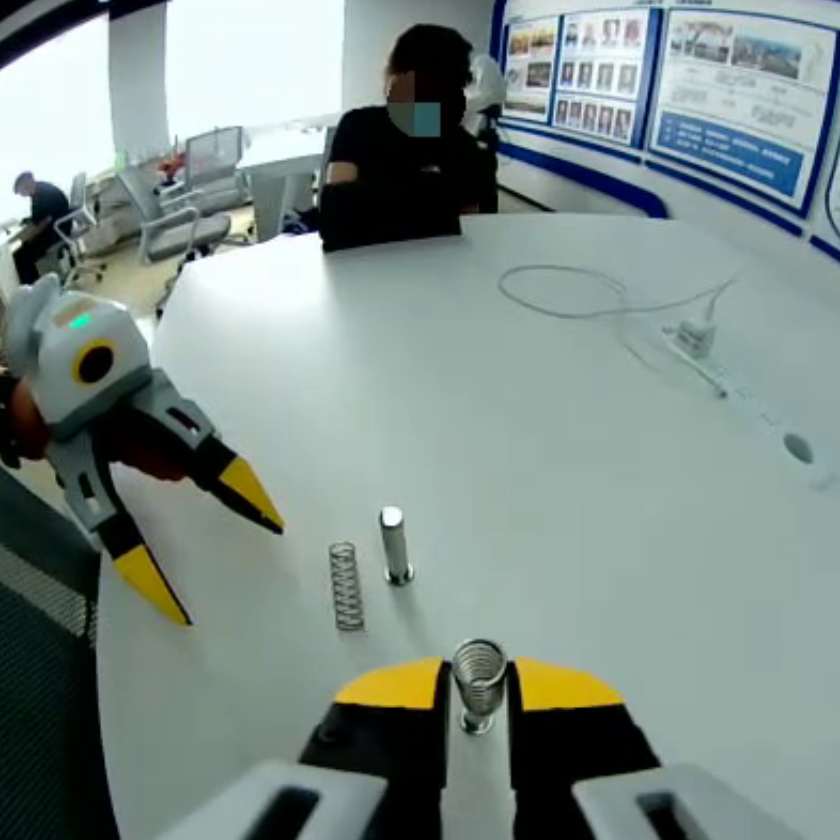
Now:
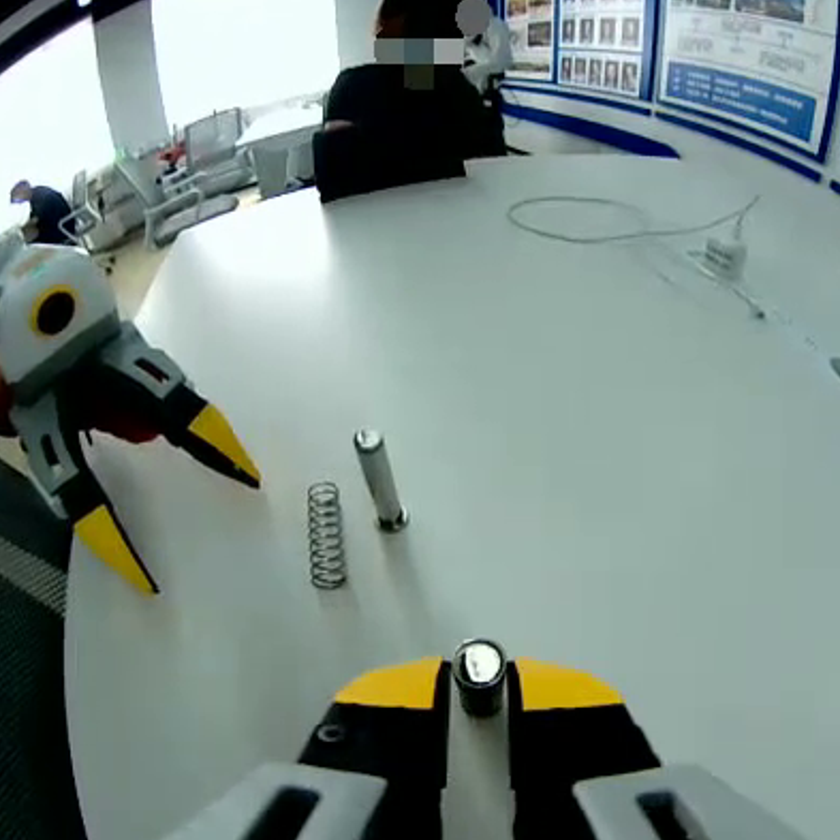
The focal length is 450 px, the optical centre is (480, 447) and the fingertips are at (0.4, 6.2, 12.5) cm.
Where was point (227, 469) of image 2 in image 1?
[254, 516]
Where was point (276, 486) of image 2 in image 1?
[297, 536]
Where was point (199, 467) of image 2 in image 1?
[225, 510]
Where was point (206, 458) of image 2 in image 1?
[233, 504]
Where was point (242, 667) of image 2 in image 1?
[273, 692]
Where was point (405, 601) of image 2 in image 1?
[415, 641]
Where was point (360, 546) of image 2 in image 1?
[374, 595]
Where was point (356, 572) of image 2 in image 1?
[372, 618]
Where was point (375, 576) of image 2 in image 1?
[389, 621]
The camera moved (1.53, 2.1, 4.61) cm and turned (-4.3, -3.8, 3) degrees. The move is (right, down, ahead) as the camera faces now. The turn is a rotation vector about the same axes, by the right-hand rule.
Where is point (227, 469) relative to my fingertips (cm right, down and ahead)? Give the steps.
Same point in image 1: (254, 516)
Lens distortion: large, but it mostly cancels out here
With the camera's turn undone = (254, 516) rotated by (4.3, 3.8, -3) degrees = (295, 491)
Disparity in x = 295 - 227 = 68 px
Pixels from centre = 295 - 480 = -185 px
Depth = (focal length * move right - pixels from centre * move ahead) / disparity = (450 * 1.53 - (-185) * 4.61) / 68 = (688.5 - (-852.85)) / 68 = 1541.35 / 68 = 22.7 cm
Right of the camera: about -14.4 cm
Down from the camera: about 1.2 cm
Offset = (right, down, depth) - fingertips = (-14.4, 1.2, 22.7) - (0.4, 6.2, 12.5) = (-14.8, -5.0, 10.2) cm
Is that point where the fingertips would close? no
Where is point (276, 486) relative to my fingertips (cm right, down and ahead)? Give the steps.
Same point in image 1: (297, 536)
Lens distortion: small
With the camera's turn undone = (297, 536) rotated by (4.3, 3.8, -3) degrees = (337, 508)
Disparity in x = 337 - 276 = 61 px
Pixels from centre = 337 - 480 = -143 px
Depth = (focal length * move right - pixels from centre * move ahead) / disparity = (450 * 1.53 - (-143) * 4.61) / 61 = (688.5 - (-659.23)) / 61 = 1347.73 / 61 = 22.1 cm
Right of the camera: about -10.8 cm
Down from the camera: about 2.1 cm
Offset = (right, down, depth) - fingertips = (-10.8, 2.1, 22.1) - (0.4, 6.2, 12.5) = (-11.2, -4.1, 9.6) cm
Is that point where the fingertips would close? no
